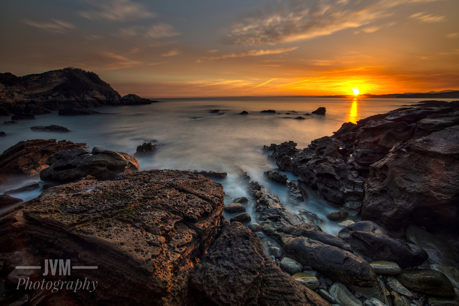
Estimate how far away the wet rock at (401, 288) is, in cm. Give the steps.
Opposite edges: (388, 276), (413, 299)
Actual size: about 42.3 cm
Apparent size = sqrt((413 - 388)^2 + (299 - 276)^2) = 34 px
Focal length: about 170 px
Depth = focal length * actual size / apparent size = 170 * 42.3 / 34 = 211.5 cm
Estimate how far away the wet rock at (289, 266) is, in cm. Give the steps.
Opposite edges: (281, 260), (300, 272)
Actual size: about 32.7 cm
Apparent size = sqrt((300 - 281)^2 + (272 - 260)^2) = 22 px
Depth = focal length * actual size / apparent size = 170 * 32.7 / 22 = 252.7 cm
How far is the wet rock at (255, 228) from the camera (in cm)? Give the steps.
Opposite edges: (247, 227), (261, 227)
Actual size: about 26.1 cm
Apparent size = 261 - 247 = 14 px
Depth = focal length * actual size / apparent size = 170 * 26.1 / 14 = 316.9 cm
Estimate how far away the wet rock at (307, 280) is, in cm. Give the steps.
Opposite edges: (294, 274), (317, 288)
Actual size: about 34.0 cm
Apparent size = sqrt((317 - 294)^2 + (288 - 274)^2) = 27 px
Depth = focal length * actual size / apparent size = 170 * 34.0 / 27 = 214.1 cm
